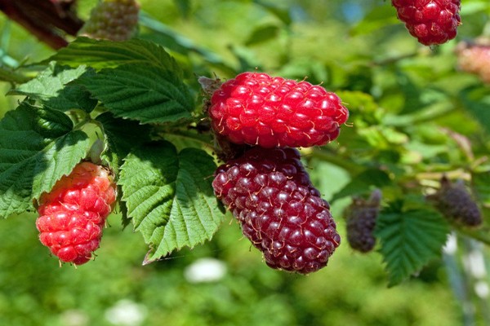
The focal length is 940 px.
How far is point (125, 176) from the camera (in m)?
0.254
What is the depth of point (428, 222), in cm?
35.1
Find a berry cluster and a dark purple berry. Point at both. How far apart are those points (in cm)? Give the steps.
Berry cluster: pixel (276, 165), depth ≈ 25.4 cm
Dark purple berry: pixel (278, 209), depth ≈ 24.9 cm
Gap across the image ≈ 1.1 cm
Depth gap = 25.4 − 24.9 = 0.5 cm
Total distance = √(gap across the image² + depth gap²) = √(1.1² + 0.5²) = 1.2 cm
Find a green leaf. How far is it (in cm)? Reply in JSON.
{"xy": [115, 54], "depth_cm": 28.2}
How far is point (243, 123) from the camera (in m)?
0.248
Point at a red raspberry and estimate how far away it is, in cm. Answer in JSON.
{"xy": [276, 112], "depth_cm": 24.9}
